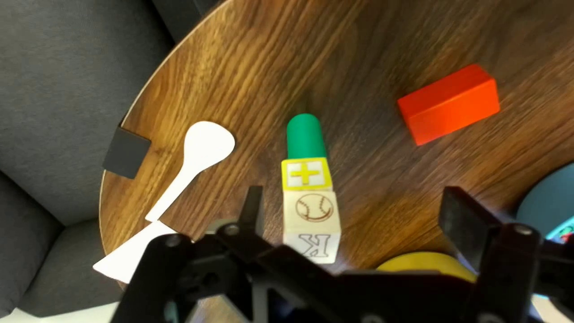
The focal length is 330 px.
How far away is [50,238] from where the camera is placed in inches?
48.88

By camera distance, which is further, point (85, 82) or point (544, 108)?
point (85, 82)

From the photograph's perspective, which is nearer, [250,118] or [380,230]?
[250,118]

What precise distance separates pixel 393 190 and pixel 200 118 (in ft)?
0.63

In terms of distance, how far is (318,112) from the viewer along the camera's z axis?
0.26 meters

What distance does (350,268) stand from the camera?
405mm

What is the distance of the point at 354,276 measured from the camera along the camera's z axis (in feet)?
0.30

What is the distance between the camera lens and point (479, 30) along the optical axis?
0.23 metres

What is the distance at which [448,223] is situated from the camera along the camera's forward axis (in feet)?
0.50

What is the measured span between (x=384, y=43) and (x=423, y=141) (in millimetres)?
78

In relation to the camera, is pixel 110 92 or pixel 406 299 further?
pixel 110 92

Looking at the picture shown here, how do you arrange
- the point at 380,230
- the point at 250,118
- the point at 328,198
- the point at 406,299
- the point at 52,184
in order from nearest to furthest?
1. the point at 406,299
2. the point at 328,198
3. the point at 250,118
4. the point at 380,230
5. the point at 52,184

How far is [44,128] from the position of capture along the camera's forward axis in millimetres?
976

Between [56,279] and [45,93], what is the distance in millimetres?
717

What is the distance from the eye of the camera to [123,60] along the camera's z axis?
2.939 ft

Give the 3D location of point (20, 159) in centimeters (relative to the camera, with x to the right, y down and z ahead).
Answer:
(-85.9, -0.9, 105.4)

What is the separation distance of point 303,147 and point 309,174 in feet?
0.11

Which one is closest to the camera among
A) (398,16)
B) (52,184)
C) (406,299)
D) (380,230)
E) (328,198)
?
(406,299)

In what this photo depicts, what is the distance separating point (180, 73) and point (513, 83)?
25.1 centimetres

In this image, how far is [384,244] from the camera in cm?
37.7

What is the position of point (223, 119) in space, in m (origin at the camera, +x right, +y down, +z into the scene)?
(-0.053, -0.035, 0.263)

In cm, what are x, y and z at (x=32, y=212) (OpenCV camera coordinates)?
(-92.5, 17.8, 118.4)

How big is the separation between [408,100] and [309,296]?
0.674ft
